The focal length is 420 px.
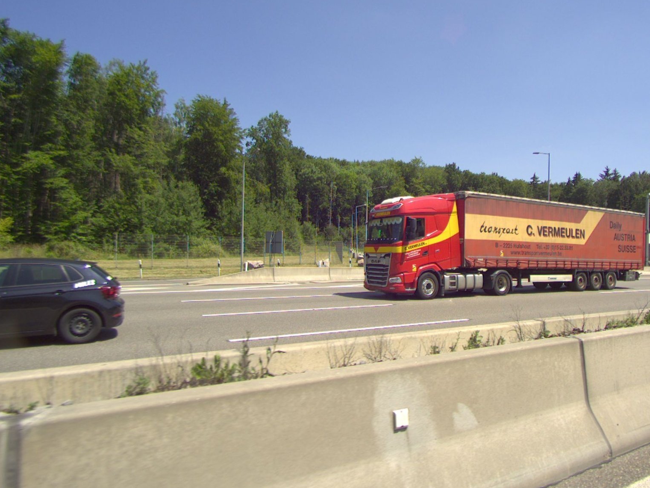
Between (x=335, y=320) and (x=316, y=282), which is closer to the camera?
(x=335, y=320)

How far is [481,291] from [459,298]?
318 centimetres

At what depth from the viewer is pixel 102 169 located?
50.0 meters

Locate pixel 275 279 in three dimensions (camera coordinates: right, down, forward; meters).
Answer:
(-2.65, 1.84, 23.06)

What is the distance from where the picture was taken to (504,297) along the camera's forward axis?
14.8m

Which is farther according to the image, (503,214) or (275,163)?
(275,163)

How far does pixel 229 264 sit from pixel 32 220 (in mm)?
36284

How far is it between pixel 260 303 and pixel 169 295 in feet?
15.6

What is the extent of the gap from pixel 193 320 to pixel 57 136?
47005mm

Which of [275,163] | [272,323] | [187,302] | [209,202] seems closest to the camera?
[187,302]

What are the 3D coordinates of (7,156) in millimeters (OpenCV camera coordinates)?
(-36779, -9738, 51440)

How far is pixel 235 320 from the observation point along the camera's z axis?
968 cm

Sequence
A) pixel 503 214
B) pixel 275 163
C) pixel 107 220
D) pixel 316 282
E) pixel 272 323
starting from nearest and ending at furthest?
pixel 272 323
pixel 503 214
pixel 316 282
pixel 107 220
pixel 275 163

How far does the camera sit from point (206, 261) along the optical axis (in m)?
35.3

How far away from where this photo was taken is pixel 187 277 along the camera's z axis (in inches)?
327

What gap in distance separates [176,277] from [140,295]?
5.55 feet

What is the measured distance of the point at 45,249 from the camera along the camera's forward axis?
125 feet

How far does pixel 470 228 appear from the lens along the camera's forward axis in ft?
53.8

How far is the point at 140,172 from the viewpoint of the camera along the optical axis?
45.2 m

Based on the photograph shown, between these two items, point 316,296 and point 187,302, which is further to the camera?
point 316,296

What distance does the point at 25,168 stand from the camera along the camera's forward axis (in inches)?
1818

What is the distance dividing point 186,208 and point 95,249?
9379mm

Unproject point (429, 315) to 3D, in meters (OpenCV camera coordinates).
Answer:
(2.63, 1.73, 10.44)
